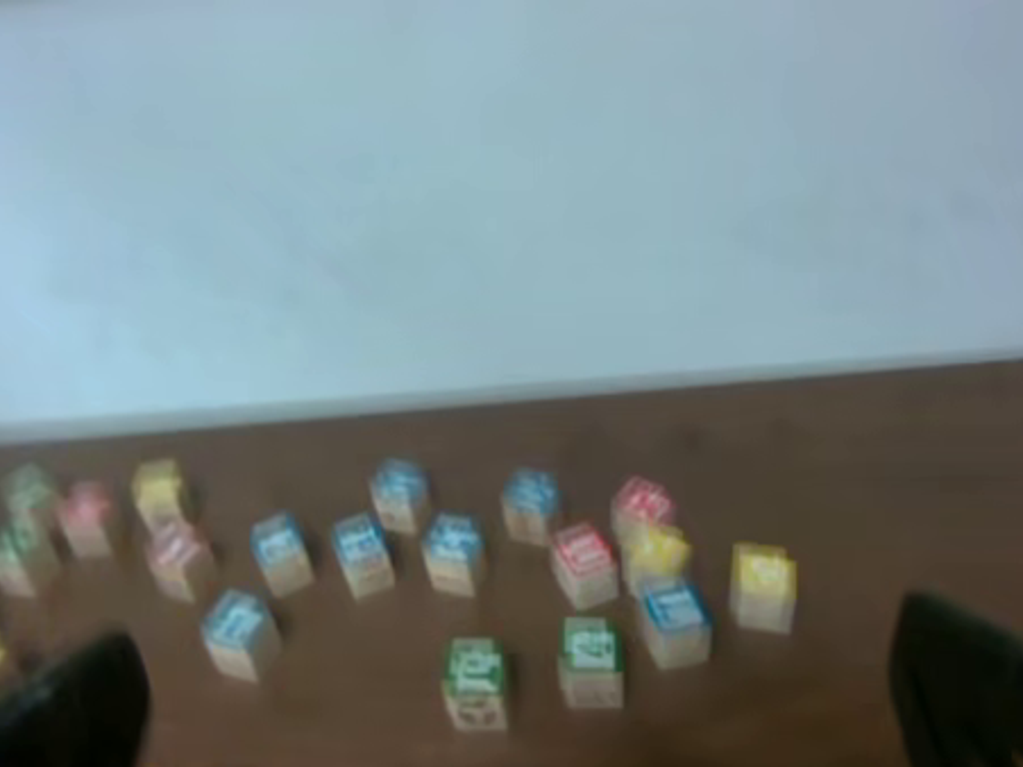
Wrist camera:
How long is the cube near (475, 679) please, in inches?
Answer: 1.8 inches, roughly.
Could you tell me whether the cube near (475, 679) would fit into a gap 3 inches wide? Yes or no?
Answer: Yes.
